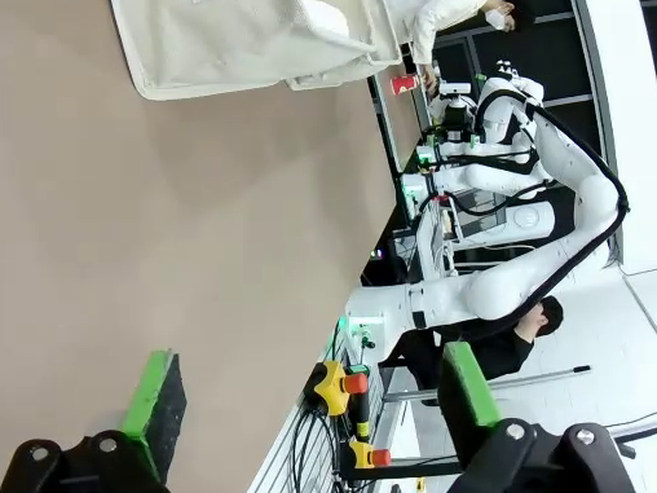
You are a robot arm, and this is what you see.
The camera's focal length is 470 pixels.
Depth of the surface at 180,326 from the viewer? Answer: Approximately 32.1 cm.
How much further from the lens than the surface at 186,450 is the surface at 215,199? Answer: Around 9.2 cm, I think.
Which object lies further away from the lens, the surface at 464,180 or the surface at 356,324? Answer: The surface at 464,180 is farther.
